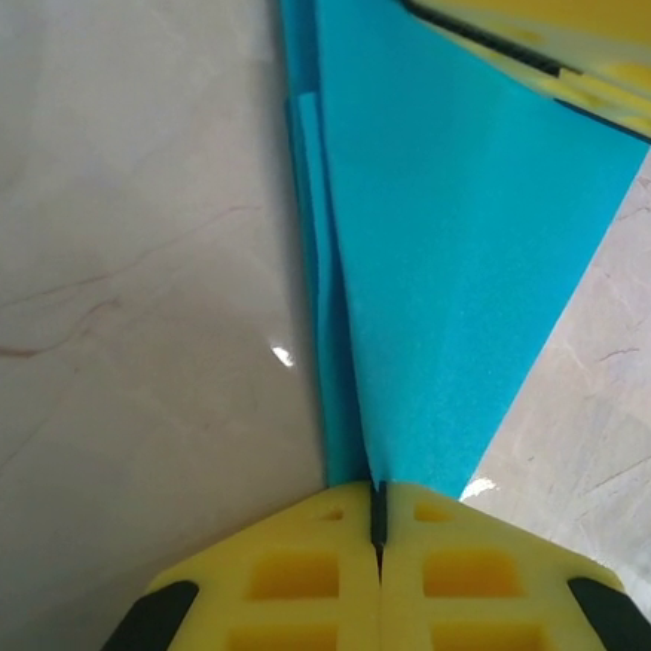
Compute the depth of the teal sheet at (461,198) in camera coordinates. (in m) Round it. 0.09
Lateral offset direction of the teal sheet relative to the TCP: left or right? right
